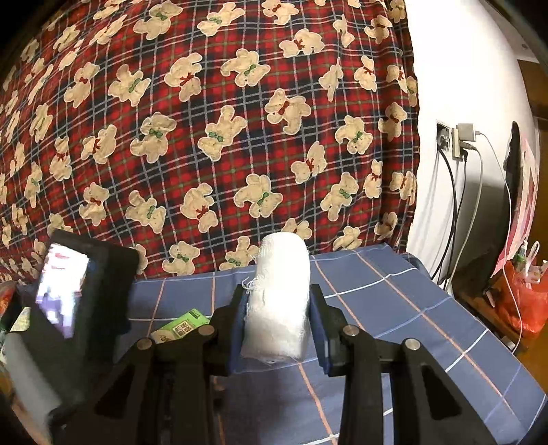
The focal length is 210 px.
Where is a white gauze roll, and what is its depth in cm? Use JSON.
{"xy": [276, 322], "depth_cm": 9.5}
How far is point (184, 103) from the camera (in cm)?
24.0
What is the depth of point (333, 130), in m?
0.316
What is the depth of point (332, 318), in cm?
8.7
